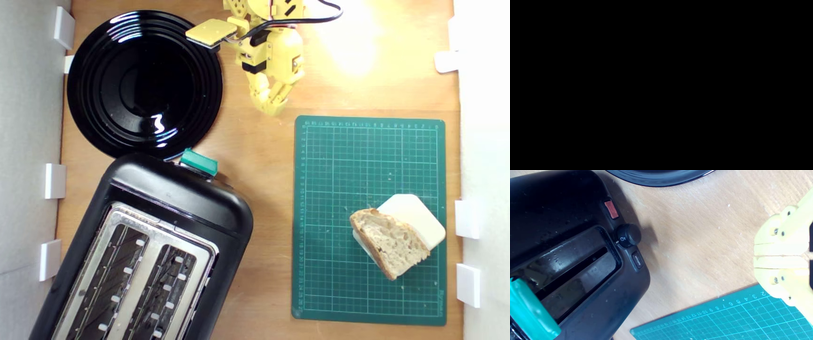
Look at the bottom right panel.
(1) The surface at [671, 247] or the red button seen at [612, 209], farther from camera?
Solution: surface at [671, 247]
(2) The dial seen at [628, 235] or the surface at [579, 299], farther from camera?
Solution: dial seen at [628, 235]
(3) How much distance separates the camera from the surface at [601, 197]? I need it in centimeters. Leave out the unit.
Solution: 25.1
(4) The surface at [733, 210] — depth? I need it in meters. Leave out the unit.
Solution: 0.248
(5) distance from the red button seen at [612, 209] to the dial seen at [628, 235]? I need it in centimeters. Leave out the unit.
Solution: 4.9
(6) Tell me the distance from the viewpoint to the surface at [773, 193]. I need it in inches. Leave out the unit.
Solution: 8.6
